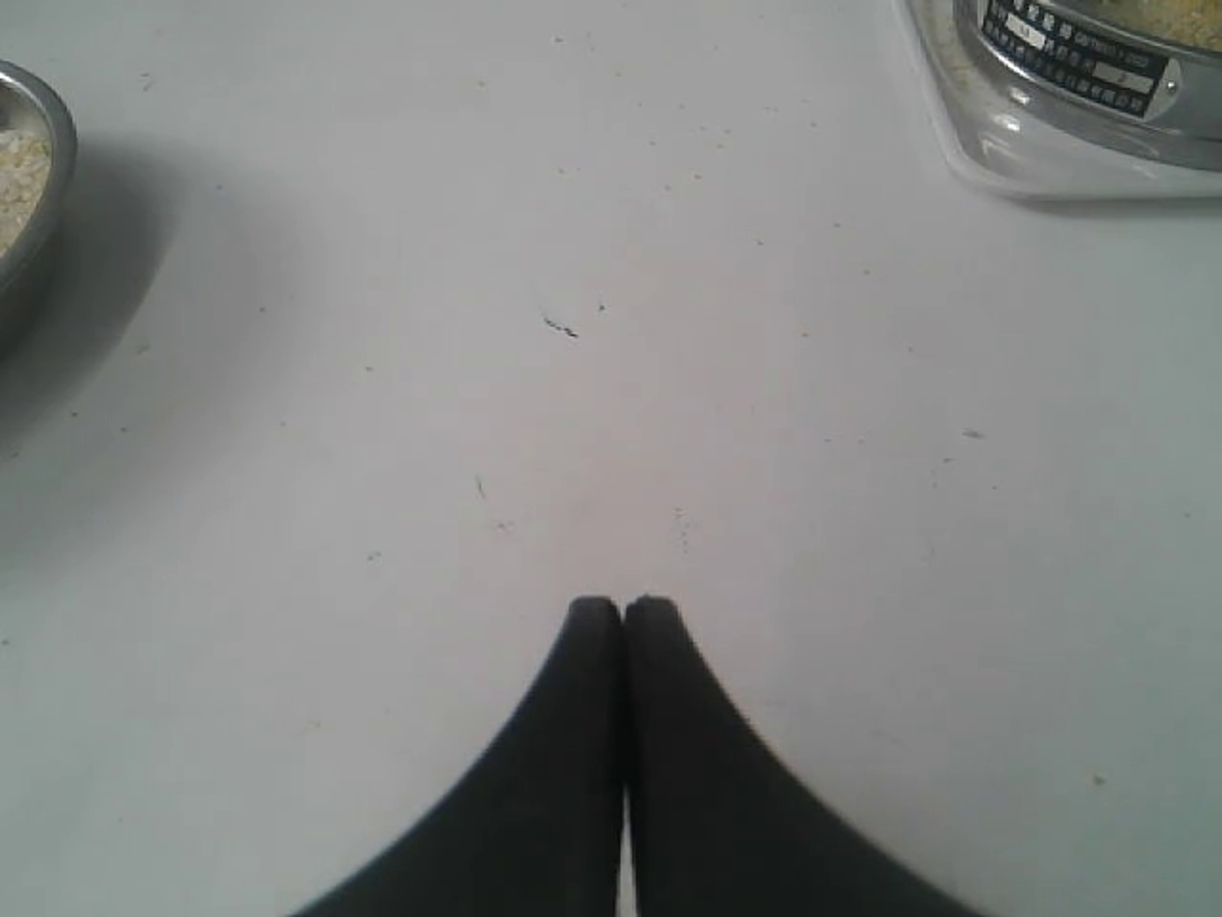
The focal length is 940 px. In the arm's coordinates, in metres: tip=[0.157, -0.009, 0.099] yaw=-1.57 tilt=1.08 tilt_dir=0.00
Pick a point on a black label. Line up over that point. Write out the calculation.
Black label: at (1114, 75)
Going straight down, the gripper lands at: (612, 899)
Error right in the image ≈ 0.183 m
Error up in the image ≈ 0.267 m
Image right, in the arm's axes = (cos(yaw), sin(yaw)) = (cos(-1.57), sin(-1.57)) = (0.001, -1.000)
Image up, in the arm's axes = (-sin(yaw), cos(yaw)) = (1.000, 0.001)
Move = error right × image right + error up × image up = 0.183 × (0.001, -1.000) + 0.267 × (1.000, 0.001) = (0.267, -0.183) m
Target = tip + move = (0.157, -0.009) + (0.267, -0.183) = (0.424, -0.192) m
Distance to move = √(0.267² + (-0.183)²) = 0.324 m
Already lined up (within 0.02 m)? 0.324 ≥ 0.02, so no
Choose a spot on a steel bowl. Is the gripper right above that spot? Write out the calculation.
Steel bowl: at (31, 106)
Going straight down, the gripper lands at: (612, 899)
Error right in the image ≈ -0.217 m
Error up in the image ≈ 0.266 m
Image right, in the arm's axes = (cos(yaw), sin(yaw)) = (cos(-1.57), sin(-1.57)) = (0.001, -1.000)
Image up, in the arm's axes = (-sin(yaw), cos(yaw)) = (1.000, 0.001)
Move = error right × image right + error up × image up = -0.217 × (0.001, -1.000) + 0.266 × (1.000, 0.001) = (0.266, 0.217) m
Target = tip + move = (0.157, -0.009) + (0.266, 0.217) = (0.423, 0.208) m
Distance to move = √(0.266² + 0.217²) = 0.343 m
Lined up (within 0.02 m)? 0.343 ≥ 0.02, so no
